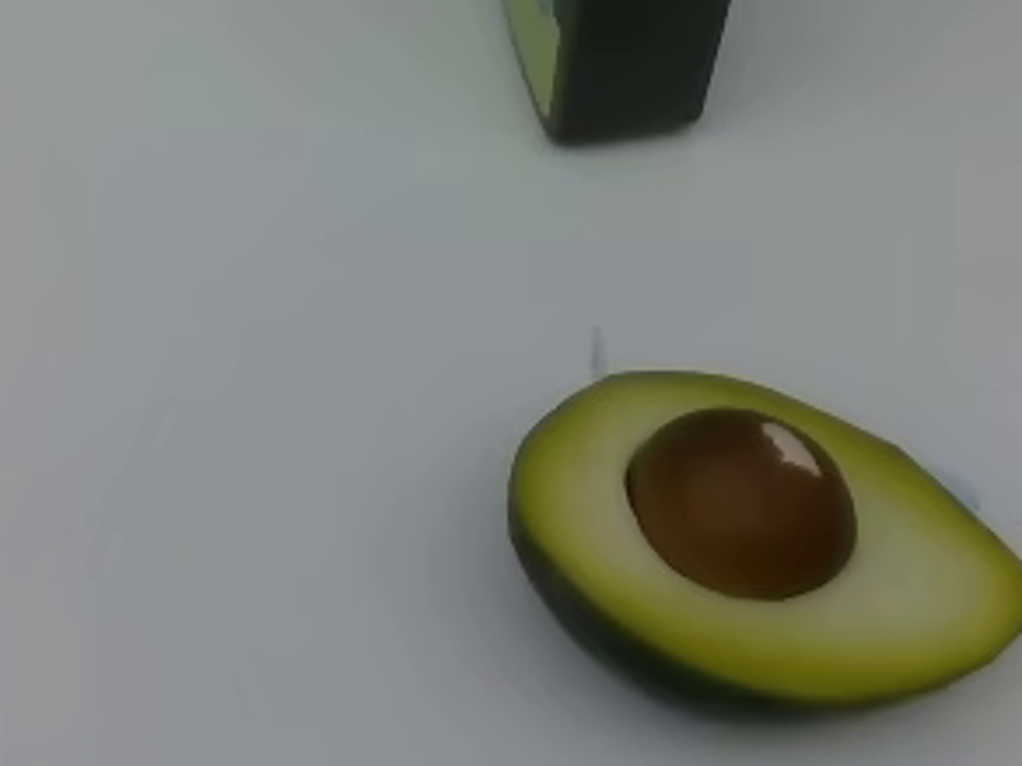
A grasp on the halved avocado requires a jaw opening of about 6 cm.
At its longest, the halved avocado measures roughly 9 cm.
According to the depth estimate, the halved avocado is 36 cm from the camera.
